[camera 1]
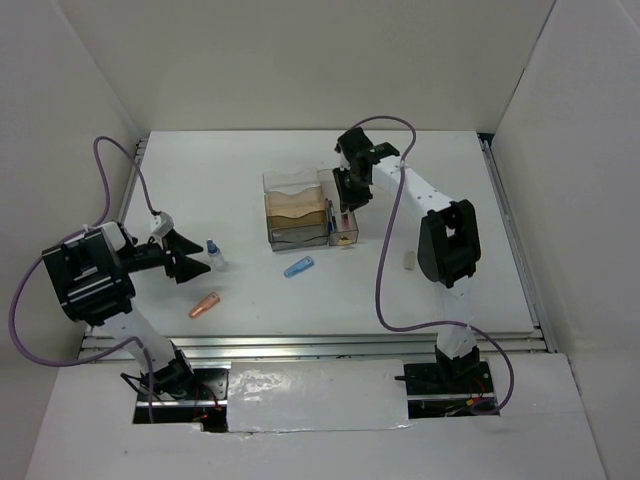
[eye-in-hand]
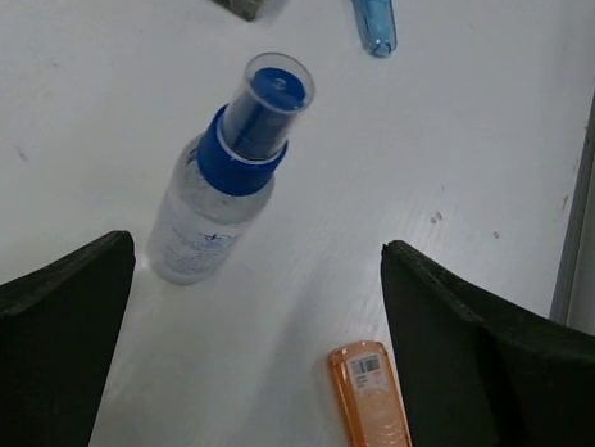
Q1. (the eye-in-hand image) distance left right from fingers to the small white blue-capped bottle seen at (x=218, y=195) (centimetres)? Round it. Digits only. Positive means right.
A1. -1

